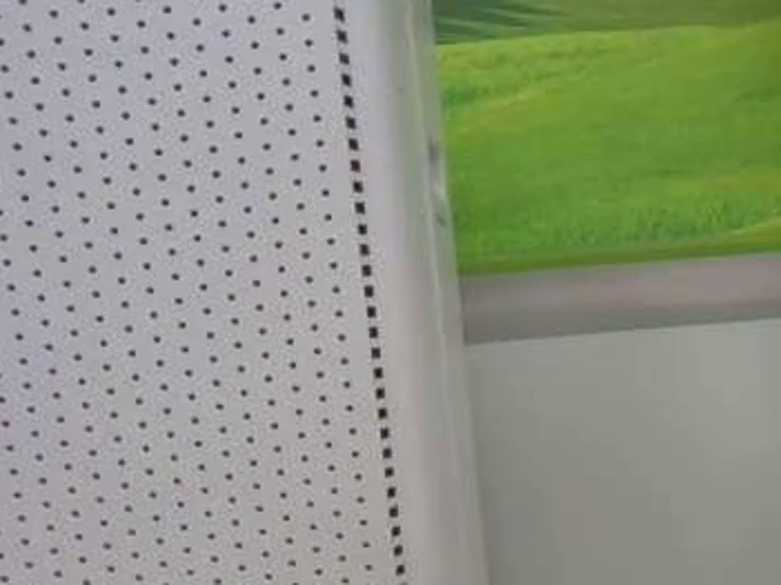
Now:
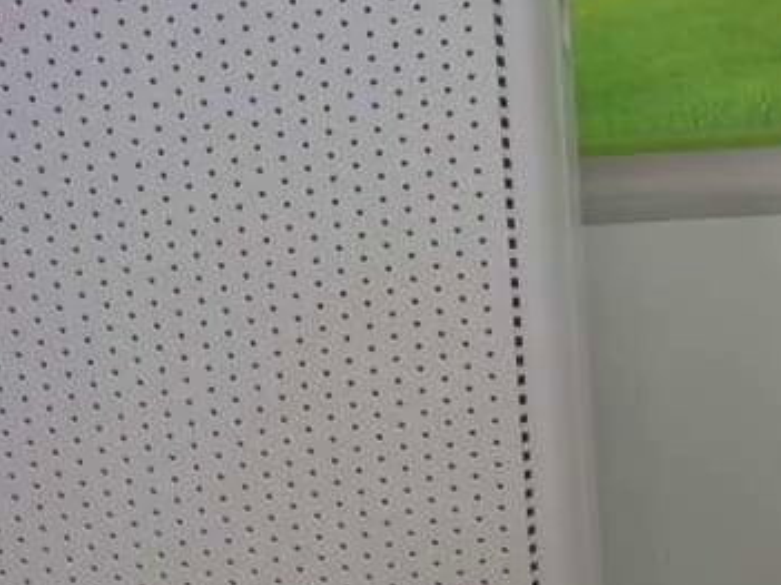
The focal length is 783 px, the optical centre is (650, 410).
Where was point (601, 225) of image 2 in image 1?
[493, 342]
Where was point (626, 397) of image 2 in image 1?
[522, 513]
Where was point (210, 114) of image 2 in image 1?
[28, 338]
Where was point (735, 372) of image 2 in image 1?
[632, 484]
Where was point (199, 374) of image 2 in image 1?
out of view
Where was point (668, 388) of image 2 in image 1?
[565, 502]
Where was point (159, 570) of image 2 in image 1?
out of view
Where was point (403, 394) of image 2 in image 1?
out of view
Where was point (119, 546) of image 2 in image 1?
out of view
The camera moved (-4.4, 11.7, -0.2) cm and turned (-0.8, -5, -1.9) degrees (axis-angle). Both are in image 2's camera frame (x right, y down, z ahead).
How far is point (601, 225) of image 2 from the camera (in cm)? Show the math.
Match in image 1: (493, 342)
Lens distortion: small
With the camera's turn undone = (493, 342) rotated by (0.8, 5, 1.9) degrees = (565, 328)
Disparity in y = 328 − 225 = 103 px
Pixels from centre = 328 − 410 = -82 px
Depth = (focal length × move down − pixels from centre × move ahead) / disparity = (783 × 11.7 − (-82) × (-0.2)) / 103 = (9161.1 − 16.4) / 103 = 9144.7 / 103 = 88.8 cm
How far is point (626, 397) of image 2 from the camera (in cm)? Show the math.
Match in image 1: (522, 513)
Lens distortion: small
With the camera's turn undone = (522, 513) rotated by (0.8, 5, 1.9) degrees = (588, 498)
Disparity in y = 498 − 397 = 101 px
Pixels from centre = 498 − 410 = 88 px
Depth = (focal length × move down − pixels from centre × move ahead) / disparity = (783 × 11.7 − 88 × (-0.2)) / 101 = (9161.1 − (-17.6)) / 101 = 9178.7 / 101 = 90.9 cm
